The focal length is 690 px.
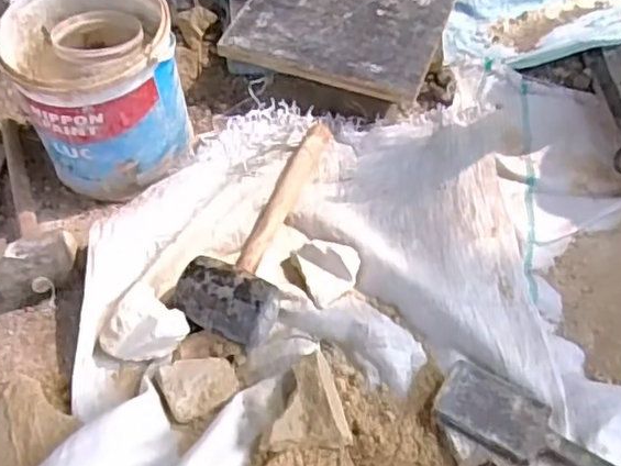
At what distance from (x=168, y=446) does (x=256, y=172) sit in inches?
13.38

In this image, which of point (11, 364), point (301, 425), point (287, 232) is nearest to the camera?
point (301, 425)

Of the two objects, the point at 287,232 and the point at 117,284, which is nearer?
the point at 117,284

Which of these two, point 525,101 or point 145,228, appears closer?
point 145,228

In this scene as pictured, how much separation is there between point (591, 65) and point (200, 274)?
58.4cm

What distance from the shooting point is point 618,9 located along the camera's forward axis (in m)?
0.983

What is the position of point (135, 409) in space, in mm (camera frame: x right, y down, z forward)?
(-166, 167, 642)

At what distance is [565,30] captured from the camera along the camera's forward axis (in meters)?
0.962

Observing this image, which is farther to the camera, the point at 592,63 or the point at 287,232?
the point at 592,63

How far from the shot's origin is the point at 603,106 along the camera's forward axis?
2.886 feet

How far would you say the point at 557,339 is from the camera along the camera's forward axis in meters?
0.705

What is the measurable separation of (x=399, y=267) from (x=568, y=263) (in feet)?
0.611

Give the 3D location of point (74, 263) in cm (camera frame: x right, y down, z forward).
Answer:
(-24.9, 3.2, 71.2)

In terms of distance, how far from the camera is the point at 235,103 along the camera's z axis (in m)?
0.903

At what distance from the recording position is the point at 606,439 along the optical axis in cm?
63.8

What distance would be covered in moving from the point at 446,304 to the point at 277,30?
0.409 meters

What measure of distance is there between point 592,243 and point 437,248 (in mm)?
165

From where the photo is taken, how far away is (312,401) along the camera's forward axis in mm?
636

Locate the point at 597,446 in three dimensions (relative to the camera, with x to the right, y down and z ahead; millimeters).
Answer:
(255, 191, 635)

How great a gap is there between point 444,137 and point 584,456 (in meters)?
0.374

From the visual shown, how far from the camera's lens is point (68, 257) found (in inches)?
27.87

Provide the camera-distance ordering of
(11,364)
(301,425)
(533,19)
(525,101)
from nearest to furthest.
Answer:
(301,425)
(11,364)
(525,101)
(533,19)

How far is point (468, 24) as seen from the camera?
0.961 metres
